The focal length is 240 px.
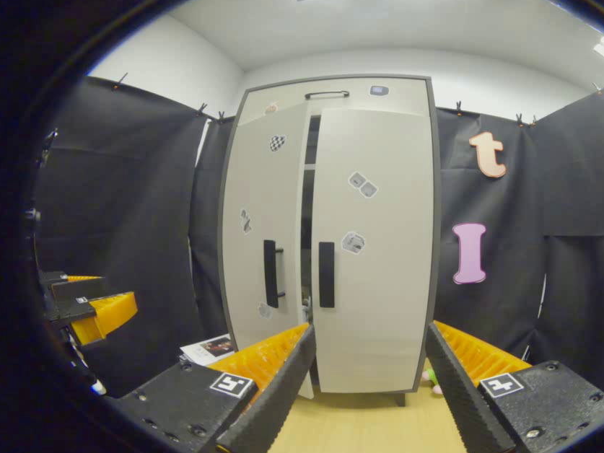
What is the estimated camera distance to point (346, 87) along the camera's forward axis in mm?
523

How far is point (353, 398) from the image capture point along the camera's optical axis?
1.740ft

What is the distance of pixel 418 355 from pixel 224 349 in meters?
0.67

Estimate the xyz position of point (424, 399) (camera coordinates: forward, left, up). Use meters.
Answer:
(0.449, -0.331, -0.630)

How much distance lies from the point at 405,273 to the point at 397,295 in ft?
0.18

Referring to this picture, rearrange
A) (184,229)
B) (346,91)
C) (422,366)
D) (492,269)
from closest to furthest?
(422,366) < (346,91) < (492,269) < (184,229)

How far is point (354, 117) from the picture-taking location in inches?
17.70

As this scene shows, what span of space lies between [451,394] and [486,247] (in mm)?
1096

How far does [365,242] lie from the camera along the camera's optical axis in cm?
43.3

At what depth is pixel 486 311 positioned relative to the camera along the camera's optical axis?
0.79 metres

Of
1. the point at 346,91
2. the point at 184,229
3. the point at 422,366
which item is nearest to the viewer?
the point at 422,366

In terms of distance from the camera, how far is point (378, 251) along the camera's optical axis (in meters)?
0.43

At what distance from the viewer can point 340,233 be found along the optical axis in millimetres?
437

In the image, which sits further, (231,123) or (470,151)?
(231,123)

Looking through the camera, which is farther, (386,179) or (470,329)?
(470,329)

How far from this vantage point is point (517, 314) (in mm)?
705

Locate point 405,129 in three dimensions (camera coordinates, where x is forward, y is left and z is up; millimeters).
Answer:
(436, -214, 253)

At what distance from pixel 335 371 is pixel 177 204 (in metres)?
1.14

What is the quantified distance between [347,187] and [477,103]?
1.20m

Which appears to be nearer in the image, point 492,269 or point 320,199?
point 320,199

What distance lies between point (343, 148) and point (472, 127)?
0.98 metres

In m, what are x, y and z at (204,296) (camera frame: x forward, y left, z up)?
(1.183, 0.582, -0.423)

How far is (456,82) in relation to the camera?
900 mm
